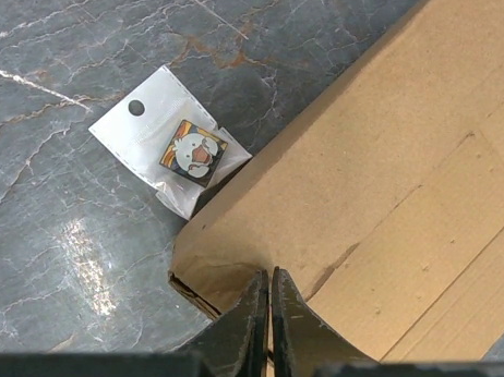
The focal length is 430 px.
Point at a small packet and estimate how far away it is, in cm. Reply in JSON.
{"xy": [160, 132], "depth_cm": 21.3}
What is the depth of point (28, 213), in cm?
20.8
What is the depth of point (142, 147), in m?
0.210
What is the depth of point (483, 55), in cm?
16.1
